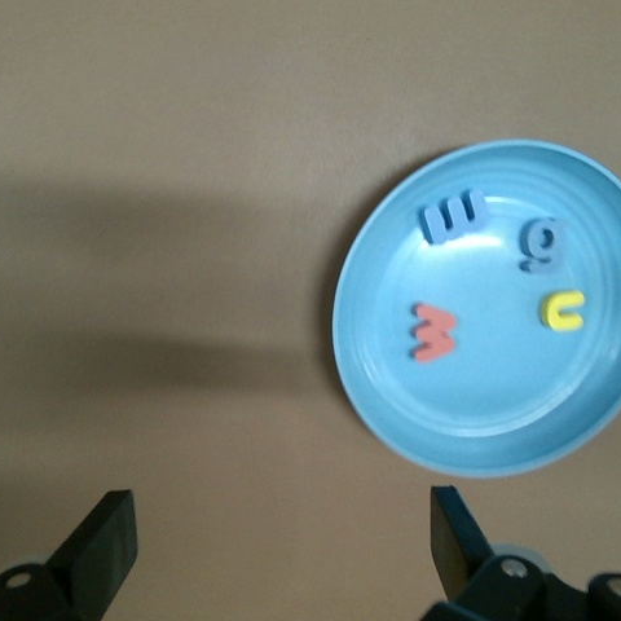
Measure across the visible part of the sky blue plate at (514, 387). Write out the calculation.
Physical size: about 19.6 cm
Opposite edges: (421, 464), (576, 153)
Size in pixels = sqrt((576 - 421)^2 + (464 - 153)^2) = 347 px
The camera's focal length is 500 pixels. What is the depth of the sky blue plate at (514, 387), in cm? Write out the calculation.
Depth = focal length * physical size / size in pixels = 500 * 19.6 / 347 = 28.2 cm
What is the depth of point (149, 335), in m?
0.290
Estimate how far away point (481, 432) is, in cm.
31.2
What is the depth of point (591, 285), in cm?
30.2
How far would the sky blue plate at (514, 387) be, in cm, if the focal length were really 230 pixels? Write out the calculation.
Depth = focal length * physical size / size in pixels = 230 * 19.6 / 347 = 13.0 cm
